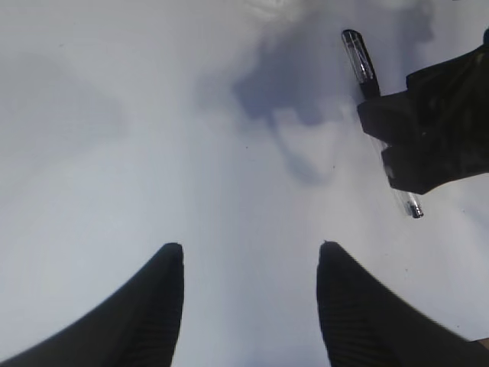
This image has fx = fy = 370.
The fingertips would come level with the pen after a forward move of 18.1 centimeters.
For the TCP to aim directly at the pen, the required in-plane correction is 7.4 centimeters to the right and 6.2 centimeters up.
